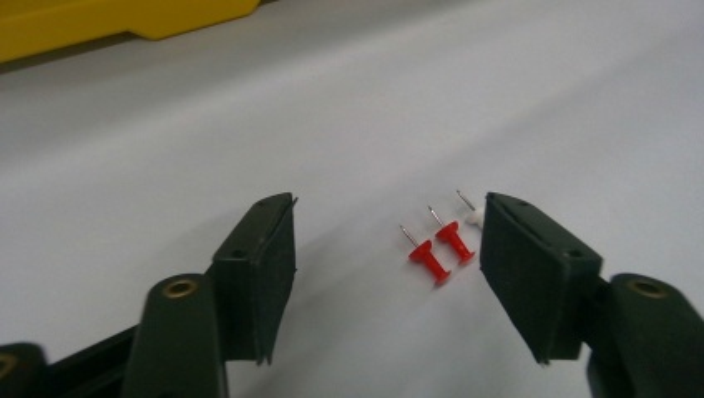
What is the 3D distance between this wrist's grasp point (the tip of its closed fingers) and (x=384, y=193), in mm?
24

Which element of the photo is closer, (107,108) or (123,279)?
(123,279)

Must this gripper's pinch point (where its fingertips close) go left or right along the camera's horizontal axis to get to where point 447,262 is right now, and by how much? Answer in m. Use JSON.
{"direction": "right", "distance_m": 0.022}

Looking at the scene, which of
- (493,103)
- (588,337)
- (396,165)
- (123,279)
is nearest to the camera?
(588,337)

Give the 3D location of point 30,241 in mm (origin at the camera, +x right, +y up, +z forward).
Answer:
(-103, -14, 115)

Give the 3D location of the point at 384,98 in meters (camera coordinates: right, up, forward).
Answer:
(0.014, 0.045, 0.161)

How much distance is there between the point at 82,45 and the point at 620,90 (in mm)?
257

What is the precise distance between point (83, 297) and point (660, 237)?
198 millimetres

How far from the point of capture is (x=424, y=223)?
0.129m

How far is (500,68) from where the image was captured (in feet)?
0.583

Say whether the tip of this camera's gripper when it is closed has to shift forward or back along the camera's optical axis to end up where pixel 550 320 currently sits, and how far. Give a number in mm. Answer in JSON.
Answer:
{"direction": "back", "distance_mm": 42}

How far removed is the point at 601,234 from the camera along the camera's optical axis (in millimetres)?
133

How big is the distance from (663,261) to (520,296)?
88 mm

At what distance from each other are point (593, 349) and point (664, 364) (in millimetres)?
17

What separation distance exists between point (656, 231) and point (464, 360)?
94 millimetres

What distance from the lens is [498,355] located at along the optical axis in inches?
4.22

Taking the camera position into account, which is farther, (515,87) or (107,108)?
(515,87)

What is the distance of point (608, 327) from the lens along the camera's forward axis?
6.2cm

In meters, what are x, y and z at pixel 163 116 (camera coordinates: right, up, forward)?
(-0.077, 0.034, 0.146)

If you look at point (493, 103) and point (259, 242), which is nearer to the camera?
point (259, 242)

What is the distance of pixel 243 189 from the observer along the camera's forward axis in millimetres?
131

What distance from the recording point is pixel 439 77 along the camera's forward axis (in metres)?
0.172

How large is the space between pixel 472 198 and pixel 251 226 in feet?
0.292

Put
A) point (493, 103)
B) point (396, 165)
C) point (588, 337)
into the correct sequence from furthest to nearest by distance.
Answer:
1. point (493, 103)
2. point (396, 165)
3. point (588, 337)

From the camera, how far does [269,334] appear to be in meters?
0.075

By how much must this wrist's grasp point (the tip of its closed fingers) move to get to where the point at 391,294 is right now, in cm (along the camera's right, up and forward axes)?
(0.3, -2.3, 0.1)

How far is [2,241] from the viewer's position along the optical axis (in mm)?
114
